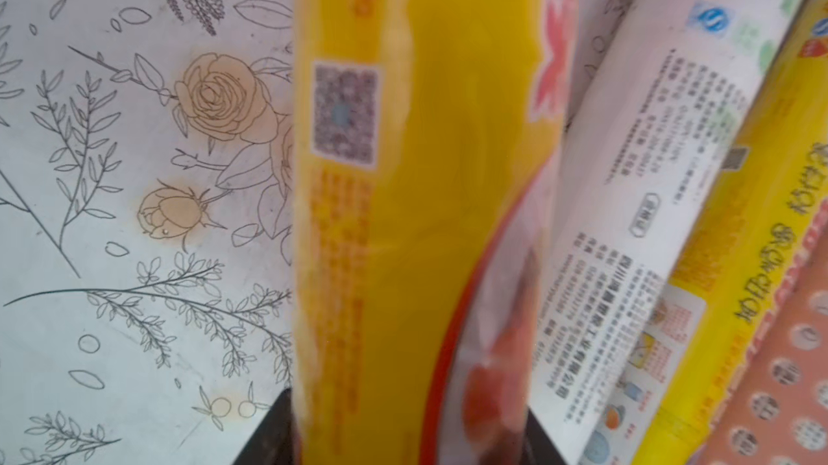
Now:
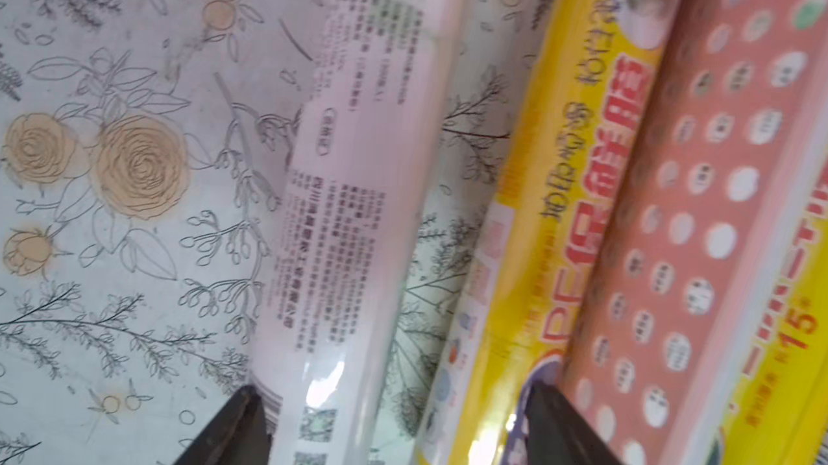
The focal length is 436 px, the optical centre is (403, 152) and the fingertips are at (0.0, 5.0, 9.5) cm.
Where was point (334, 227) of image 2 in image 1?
[630, 308]
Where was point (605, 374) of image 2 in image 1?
out of view
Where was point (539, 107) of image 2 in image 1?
[743, 216]
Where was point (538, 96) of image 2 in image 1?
[742, 205]
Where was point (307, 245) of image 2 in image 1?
[600, 320]
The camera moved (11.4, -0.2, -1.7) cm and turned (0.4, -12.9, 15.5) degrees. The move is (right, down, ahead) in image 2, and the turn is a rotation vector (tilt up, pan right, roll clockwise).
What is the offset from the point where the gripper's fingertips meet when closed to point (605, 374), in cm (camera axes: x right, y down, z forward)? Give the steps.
Same point in image 1: out of view, so can't triangulate
Depth ~ 13.4 cm
Right of the camera ~ 6.2 cm
Down from the camera ~ 6.4 cm
From the fingertips = (right, down, depth) - fingertips = (6.2, 6.4, 13.4) - (0.0, 5.0, 9.5) = (6.2, 1.4, 3.9) cm
Would the fingertips close on that exact spot? no
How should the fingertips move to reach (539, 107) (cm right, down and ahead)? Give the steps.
Same point in image 1: (743, 216)
Lens distortion: small
Without the rotation = (743, 216) rotated by (-0.4, 12.9, -15.5) degrees = (945, 103)
Disparity in x = 945 - 539 = 406 px
Pixels from centre = 945 - 403 = 542 px
Depth = (focal length * move right - pixels from centre * move ahead) / disparity = (436 * 11.4 - 542 * (-1.7)) / 406 = (4970.4 - (-921.4)) / 406 = 5891.8 / 406 = 14.5 cm
Right of the camera = (x - centre x) * depth / focal length = (539 - 403) * 14.5 / 436 = 4.5 cm
Down from the camera = (y - centre y) * depth / focal length = (107 - 152) * 14.5 / 436 = -1.5 cm
From the fingertips = (right, down, depth) - fingertips = (4.5, -1.5, 14.5) - (0.0, 5.0, 9.5) = (4.5, -6.5, 5.0) cm
Would the fingertips close on that exact spot? no
